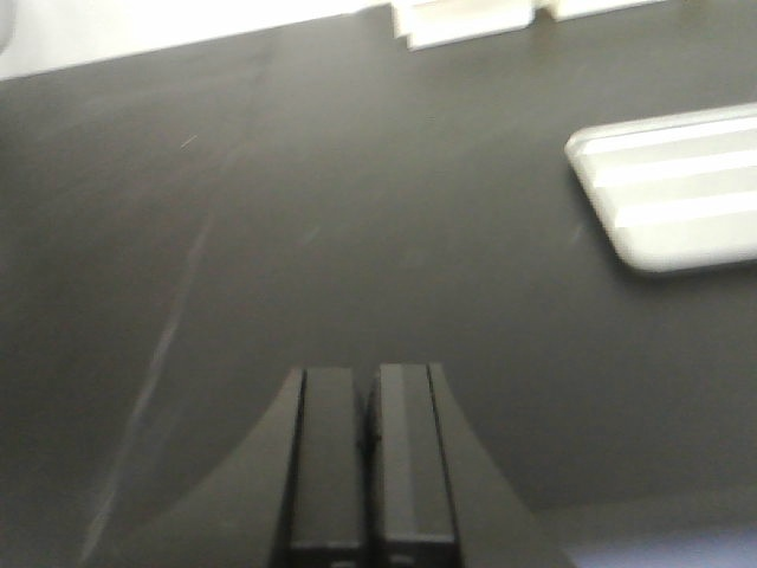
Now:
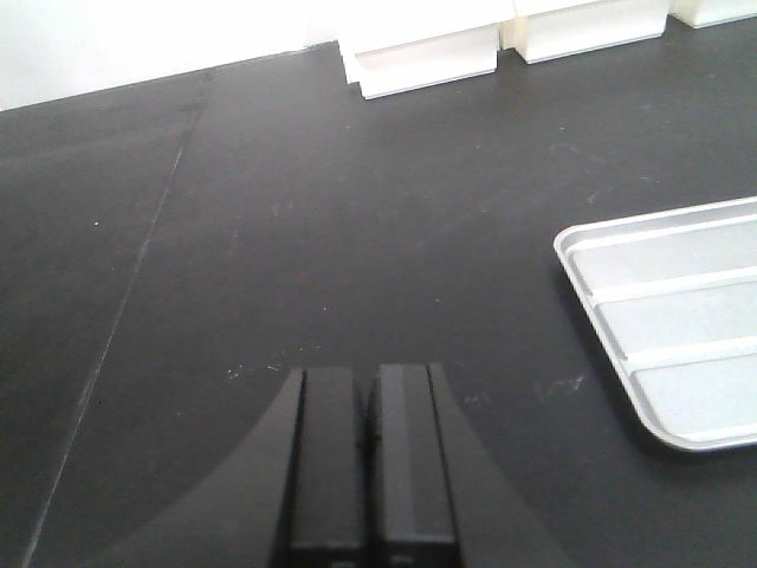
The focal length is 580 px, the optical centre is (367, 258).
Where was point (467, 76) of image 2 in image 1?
[504, 31]
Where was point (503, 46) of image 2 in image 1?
[536, 6]
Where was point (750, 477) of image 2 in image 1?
[695, 288]
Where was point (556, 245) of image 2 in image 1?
[567, 148]
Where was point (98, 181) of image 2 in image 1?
[183, 113]
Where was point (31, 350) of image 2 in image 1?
[142, 224]
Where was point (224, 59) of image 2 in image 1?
[286, 21]
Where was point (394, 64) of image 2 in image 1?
[439, 18]
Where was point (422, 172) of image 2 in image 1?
[460, 102]
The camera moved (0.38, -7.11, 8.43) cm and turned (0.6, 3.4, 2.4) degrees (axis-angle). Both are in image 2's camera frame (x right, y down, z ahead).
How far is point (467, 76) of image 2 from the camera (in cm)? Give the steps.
In image 1: (504, 31)
Lens distortion: small
Without the rotation = (504, 31) rotated by (-0.6, -3.4, -2.4) degrees = (458, 36)
Parallax in y = 36 - 76 = -40 px
Pixels from centre = 36 - 258 = -222 px
Depth = (focal length * move down - pixels from centre * move ahead) / parallax = (580 * (-7.11) - (-222) * 8.43) / (-40) = (-4123.8 - (-1871.46)) / (-40) = -2252.34 / (-40) = 56.3 cm
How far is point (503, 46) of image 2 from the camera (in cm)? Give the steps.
In image 1: (536, 6)
Lens distortion: small
Without the rotation = (536, 6) rotated by (-0.6, -3.4, -2.4) degrees = (488, 11)
Parallax in y = 11 - 46 = -35 px
Pixels from centre = 11 - 258 = -247 px
Depth = (focal length * move down - pixels from centre * move ahead) / parallax = (580 * (-7.11) - (-247) * 8.43) / (-35) = (-4123.8 - (-2082.21)) / (-35) = -2041.59 / (-35) = 58.3 cm
